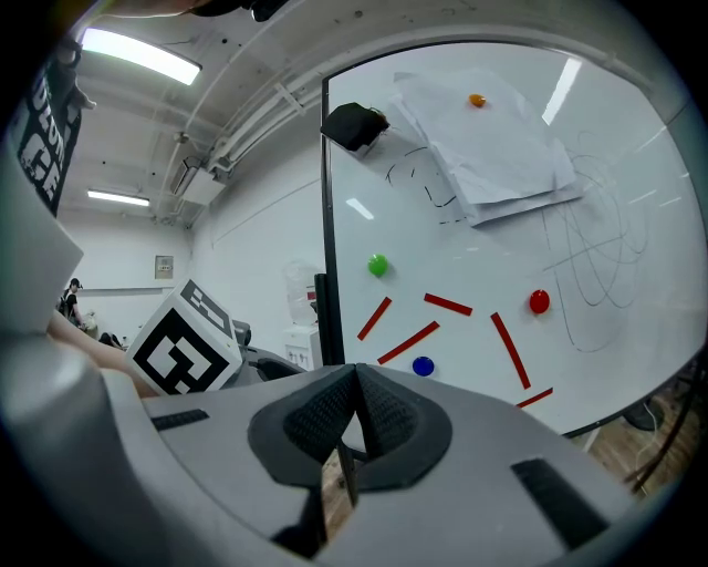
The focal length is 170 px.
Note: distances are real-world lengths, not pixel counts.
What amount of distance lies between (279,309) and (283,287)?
0.250 m

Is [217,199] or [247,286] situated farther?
[217,199]

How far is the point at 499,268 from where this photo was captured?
0.171 m

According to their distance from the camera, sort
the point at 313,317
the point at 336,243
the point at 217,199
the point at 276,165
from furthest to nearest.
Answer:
the point at 217,199 > the point at 276,165 > the point at 313,317 > the point at 336,243

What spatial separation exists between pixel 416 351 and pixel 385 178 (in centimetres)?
26.2

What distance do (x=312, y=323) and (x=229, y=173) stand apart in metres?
2.937

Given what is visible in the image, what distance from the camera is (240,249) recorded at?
203.2cm

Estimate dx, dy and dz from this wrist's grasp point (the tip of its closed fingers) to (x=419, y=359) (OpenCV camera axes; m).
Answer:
(0.094, 0.052, 0.102)

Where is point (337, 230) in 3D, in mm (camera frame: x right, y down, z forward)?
(-30, -86, 269)

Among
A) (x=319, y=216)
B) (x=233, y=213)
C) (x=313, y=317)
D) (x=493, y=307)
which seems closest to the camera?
(x=493, y=307)

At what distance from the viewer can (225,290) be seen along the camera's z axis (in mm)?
2274

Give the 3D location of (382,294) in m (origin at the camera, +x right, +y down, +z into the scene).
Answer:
(0.038, 0.017, 0.238)

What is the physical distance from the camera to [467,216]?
185 millimetres

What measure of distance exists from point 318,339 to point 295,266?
57.4 centimetres

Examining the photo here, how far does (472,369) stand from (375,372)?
18.6 cm

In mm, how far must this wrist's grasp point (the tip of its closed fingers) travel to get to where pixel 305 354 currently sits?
1170

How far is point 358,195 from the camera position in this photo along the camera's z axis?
25.2cm

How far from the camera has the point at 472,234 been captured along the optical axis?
185 mm

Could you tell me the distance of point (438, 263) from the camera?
20.5 centimetres

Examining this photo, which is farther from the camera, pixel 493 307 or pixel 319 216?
pixel 319 216

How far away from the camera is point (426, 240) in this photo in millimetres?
211

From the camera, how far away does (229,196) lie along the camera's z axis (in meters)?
2.253

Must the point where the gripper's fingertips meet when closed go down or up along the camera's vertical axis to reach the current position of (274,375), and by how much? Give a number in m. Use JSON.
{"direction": "down", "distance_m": 0.058}

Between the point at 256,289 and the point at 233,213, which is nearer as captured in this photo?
the point at 256,289

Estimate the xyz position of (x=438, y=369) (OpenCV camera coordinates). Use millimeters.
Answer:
(115, 120, 202)

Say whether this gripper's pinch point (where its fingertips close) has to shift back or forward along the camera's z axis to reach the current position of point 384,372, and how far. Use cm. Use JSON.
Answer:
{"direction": "back", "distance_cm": 1.8}

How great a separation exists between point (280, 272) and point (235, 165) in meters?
2.414
